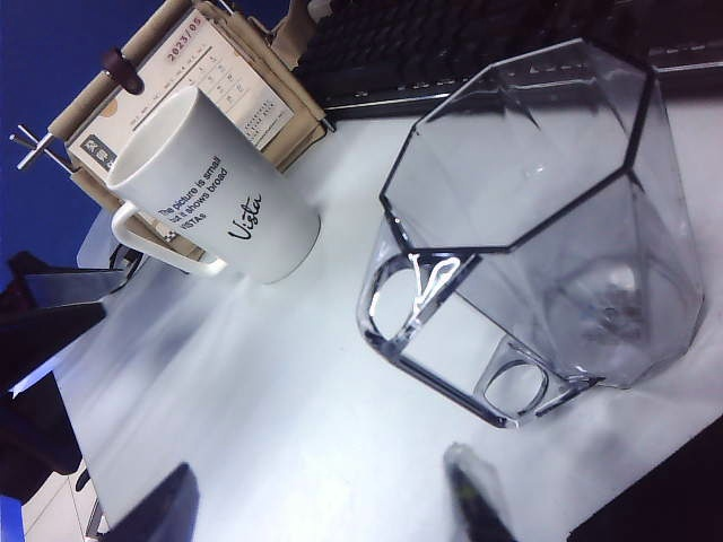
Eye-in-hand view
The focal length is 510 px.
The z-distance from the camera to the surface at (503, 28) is 297 mm.
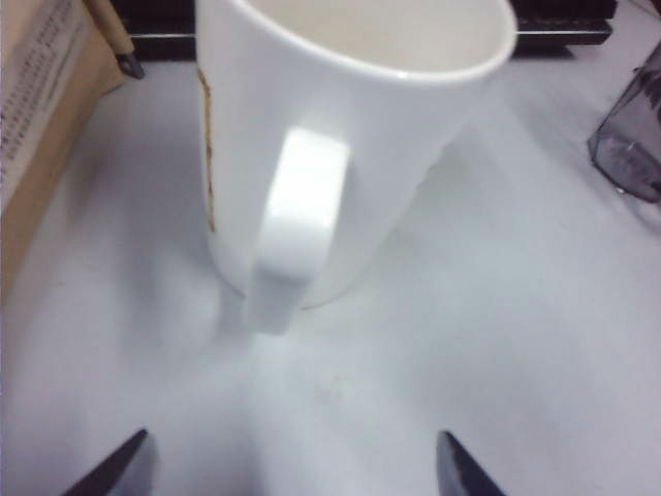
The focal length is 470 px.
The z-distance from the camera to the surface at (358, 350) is 194 mm.
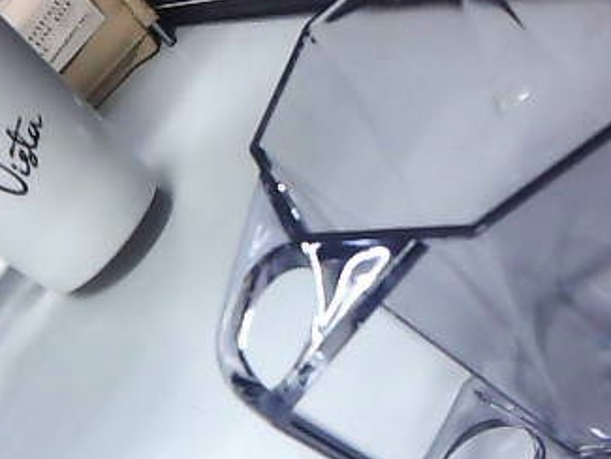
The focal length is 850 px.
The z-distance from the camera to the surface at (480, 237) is 125 mm.
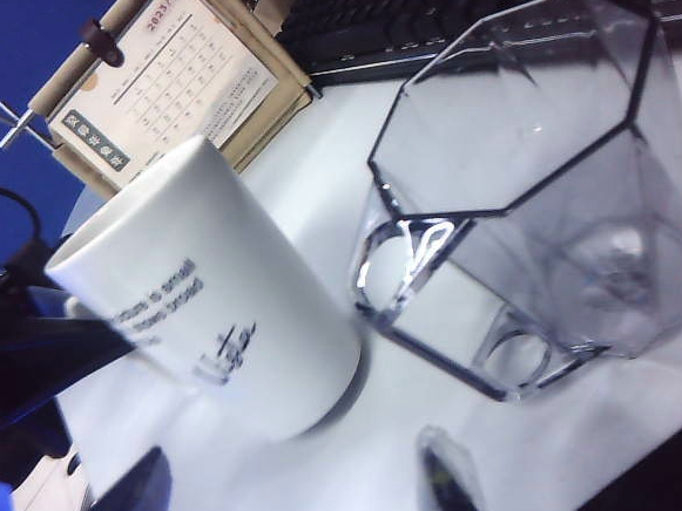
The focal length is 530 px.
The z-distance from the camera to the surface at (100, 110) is 444 mm.
